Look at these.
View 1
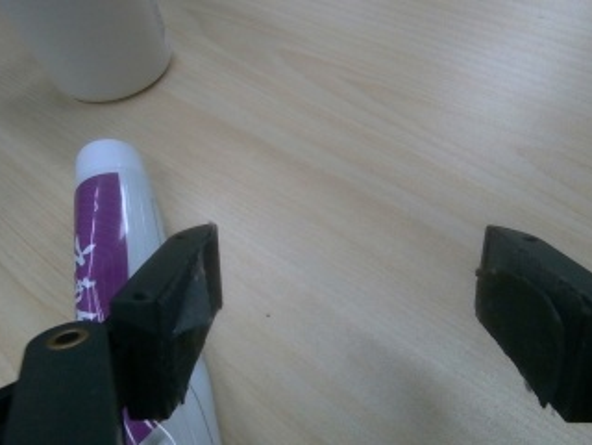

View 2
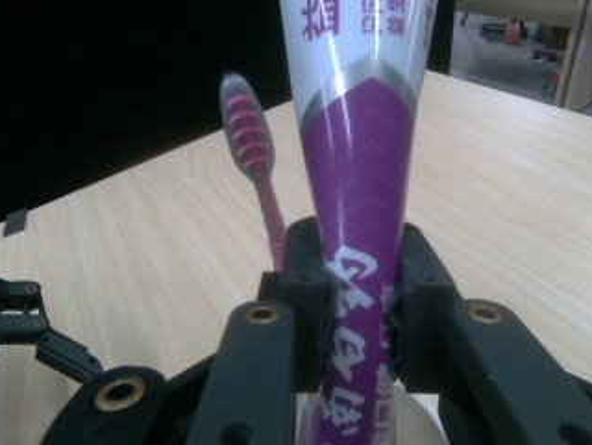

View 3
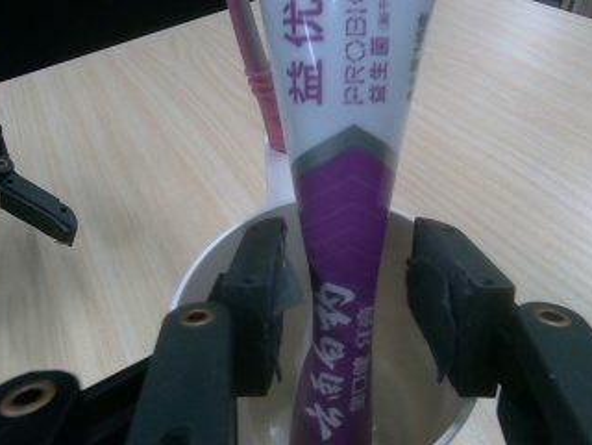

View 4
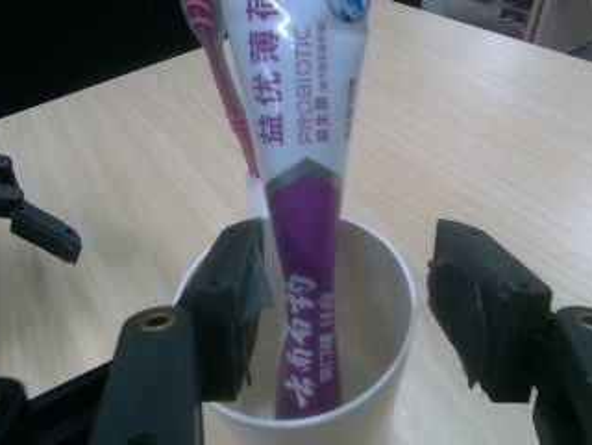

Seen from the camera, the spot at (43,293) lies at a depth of 0.27 metres.
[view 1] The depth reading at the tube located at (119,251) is 0.14 metres.
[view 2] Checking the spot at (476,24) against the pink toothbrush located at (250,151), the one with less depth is the pink toothbrush located at (250,151).
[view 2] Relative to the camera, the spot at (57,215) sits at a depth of 0.44 metres.
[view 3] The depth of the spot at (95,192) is 0.29 metres.
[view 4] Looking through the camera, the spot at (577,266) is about 0.23 metres away.
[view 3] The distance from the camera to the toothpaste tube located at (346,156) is 0.08 metres.
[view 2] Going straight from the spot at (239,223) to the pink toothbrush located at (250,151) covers 0.25 metres.
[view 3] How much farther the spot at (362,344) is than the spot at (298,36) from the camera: 0.02 metres.
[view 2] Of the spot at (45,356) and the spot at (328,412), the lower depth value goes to the spot at (328,412).
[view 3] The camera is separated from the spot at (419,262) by 0.09 metres.
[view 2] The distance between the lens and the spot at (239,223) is 0.37 metres.
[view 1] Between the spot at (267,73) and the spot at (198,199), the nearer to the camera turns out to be the spot at (198,199).
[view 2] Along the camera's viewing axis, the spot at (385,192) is 0.08 metres out.
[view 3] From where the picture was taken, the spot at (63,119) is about 0.36 metres away.
